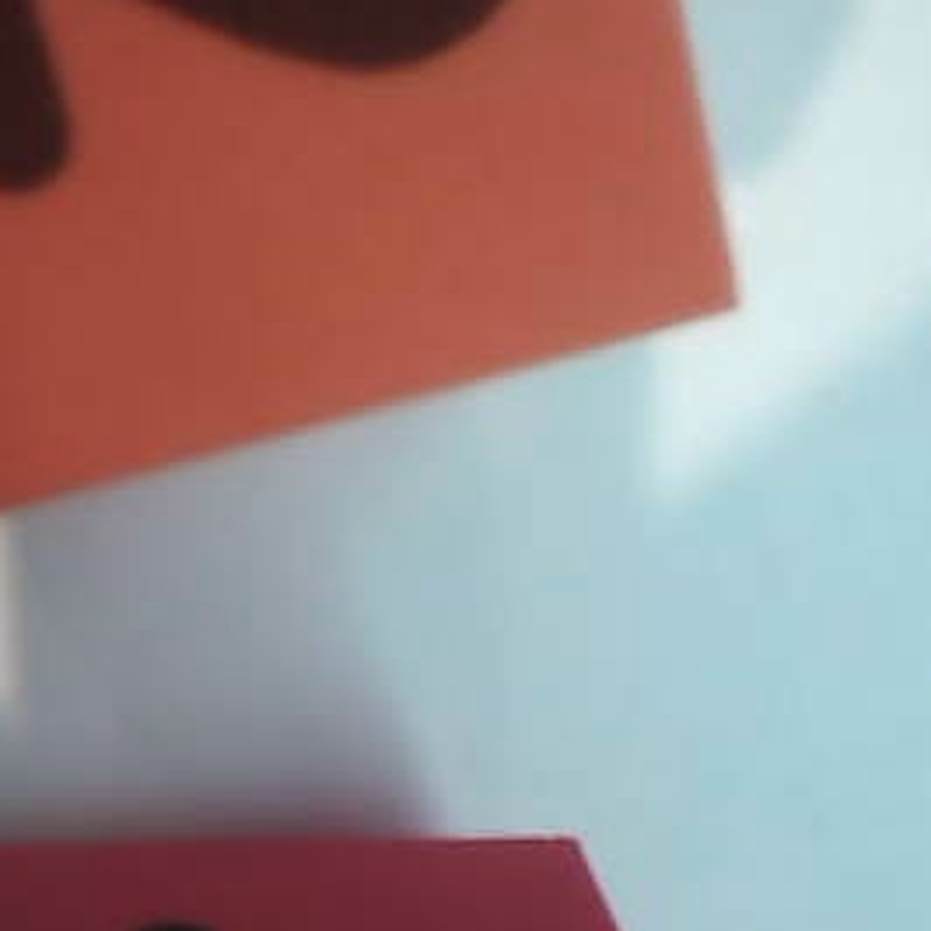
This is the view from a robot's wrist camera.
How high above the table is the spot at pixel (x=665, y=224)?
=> It's 5.1 cm up.
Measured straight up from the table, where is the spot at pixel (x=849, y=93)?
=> It's 0.0 cm up.
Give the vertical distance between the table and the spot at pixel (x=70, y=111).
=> It's 5.1 cm up.
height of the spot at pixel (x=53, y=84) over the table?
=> Its height is 5.0 cm.
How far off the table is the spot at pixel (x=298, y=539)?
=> Its height is 0.0 cm.
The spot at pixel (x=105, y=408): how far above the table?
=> It's 5.1 cm up.
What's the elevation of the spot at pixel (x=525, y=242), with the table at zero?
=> It's 5.1 cm up.
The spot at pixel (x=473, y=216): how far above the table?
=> It's 5.1 cm up.
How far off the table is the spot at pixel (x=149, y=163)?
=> It's 5.1 cm up.
